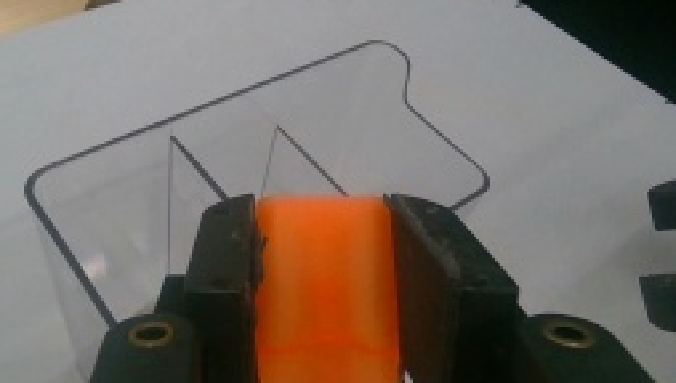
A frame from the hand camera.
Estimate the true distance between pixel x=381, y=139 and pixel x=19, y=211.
around 16.0 centimeters
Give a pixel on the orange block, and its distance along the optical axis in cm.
x=320, y=304, 8.9 centimeters
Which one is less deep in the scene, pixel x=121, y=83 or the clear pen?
I'd need a view that shows the clear pen, and this one doesn't.
